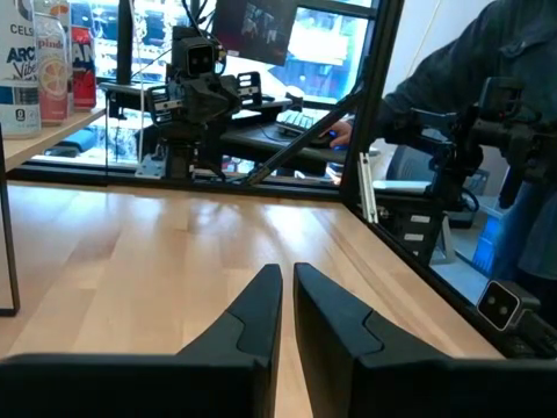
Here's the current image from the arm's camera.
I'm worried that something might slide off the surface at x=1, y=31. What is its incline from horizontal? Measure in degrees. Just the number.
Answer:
87
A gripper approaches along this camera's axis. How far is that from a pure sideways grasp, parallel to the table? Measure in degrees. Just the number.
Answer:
19
